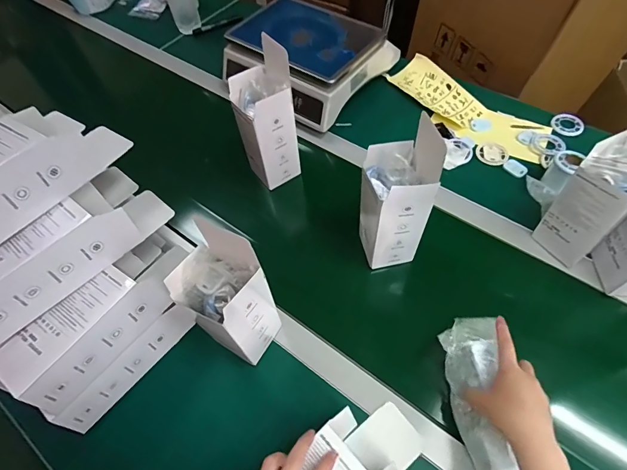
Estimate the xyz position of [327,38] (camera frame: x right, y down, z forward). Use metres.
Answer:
(0.027, -0.381, 0.739)

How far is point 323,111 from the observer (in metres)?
0.712

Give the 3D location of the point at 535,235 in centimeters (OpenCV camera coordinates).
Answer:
(35.3, 0.1, 60.7)

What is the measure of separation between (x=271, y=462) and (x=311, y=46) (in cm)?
69.4

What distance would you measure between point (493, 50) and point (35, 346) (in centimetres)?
105.0

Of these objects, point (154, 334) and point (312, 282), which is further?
point (312, 282)

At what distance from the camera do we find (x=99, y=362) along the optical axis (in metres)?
0.465

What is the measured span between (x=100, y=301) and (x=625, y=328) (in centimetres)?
80.7

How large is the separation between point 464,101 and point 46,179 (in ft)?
2.426

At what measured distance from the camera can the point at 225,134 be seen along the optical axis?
4.273 ft

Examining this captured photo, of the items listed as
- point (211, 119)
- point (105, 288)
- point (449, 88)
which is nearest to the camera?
point (105, 288)

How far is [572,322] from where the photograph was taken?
71.5cm

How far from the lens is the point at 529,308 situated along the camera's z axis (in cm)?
76.3

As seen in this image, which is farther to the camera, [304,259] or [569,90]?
[569,90]

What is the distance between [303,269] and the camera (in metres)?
0.939

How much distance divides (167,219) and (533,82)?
101.2 cm

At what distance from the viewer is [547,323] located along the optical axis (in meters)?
0.753

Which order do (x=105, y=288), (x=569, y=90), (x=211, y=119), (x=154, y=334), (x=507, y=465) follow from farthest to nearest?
(x=211, y=119), (x=569, y=90), (x=154, y=334), (x=105, y=288), (x=507, y=465)

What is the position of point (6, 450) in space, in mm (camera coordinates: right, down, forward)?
(-1190, 838, 1479)

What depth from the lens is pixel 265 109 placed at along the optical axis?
568 mm

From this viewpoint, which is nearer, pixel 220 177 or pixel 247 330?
pixel 247 330

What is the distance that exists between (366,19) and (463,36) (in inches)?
22.42

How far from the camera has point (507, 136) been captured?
0.732m
